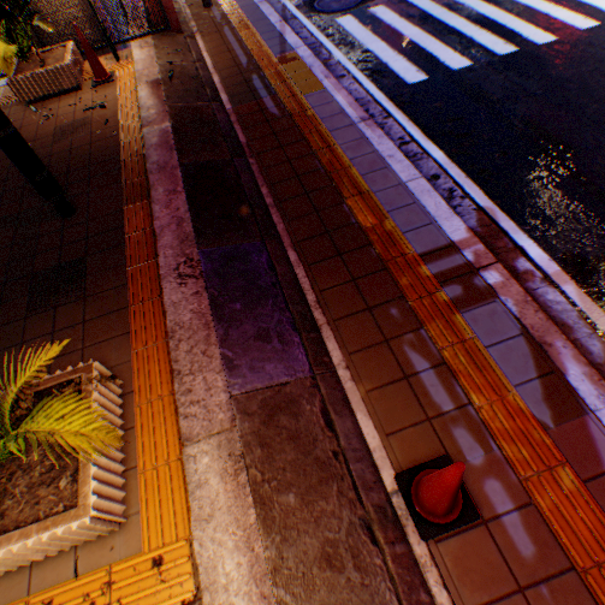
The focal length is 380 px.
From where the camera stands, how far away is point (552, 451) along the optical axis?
2.61 metres

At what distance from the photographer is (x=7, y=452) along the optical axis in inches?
92.8

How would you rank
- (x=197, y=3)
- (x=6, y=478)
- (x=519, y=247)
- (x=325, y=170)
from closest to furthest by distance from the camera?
(x=6, y=478) → (x=519, y=247) → (x=325, y=170) → (x=197, y=3)

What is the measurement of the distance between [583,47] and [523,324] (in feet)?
17.8

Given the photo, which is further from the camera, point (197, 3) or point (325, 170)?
point (197, 3)

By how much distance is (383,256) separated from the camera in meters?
3.72

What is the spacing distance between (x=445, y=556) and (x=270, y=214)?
339 cm

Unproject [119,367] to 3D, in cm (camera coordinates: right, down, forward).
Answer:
(-153, 54, 321)

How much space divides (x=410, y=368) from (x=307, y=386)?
0.83 meters

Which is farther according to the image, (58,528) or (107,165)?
(107,165)

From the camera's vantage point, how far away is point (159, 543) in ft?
7.99

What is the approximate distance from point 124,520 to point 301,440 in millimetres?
1213

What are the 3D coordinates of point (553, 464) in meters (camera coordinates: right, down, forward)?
(1.63, 1.05, 2.58)

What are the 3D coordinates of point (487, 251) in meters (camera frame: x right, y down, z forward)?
(1.72, -0.48, 3.61)

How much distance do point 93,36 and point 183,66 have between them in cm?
209

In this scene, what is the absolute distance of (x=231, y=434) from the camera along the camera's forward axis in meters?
2.71

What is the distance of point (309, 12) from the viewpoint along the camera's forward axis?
806cm

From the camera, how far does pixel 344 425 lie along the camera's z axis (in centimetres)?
286

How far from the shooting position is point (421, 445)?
274 centimetres

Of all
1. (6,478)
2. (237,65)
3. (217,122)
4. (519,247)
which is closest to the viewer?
(6,478)

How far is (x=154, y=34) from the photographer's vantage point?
7243 millimetres

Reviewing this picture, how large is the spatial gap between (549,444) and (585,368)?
2.25ft

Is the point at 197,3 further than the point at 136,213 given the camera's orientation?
Yes
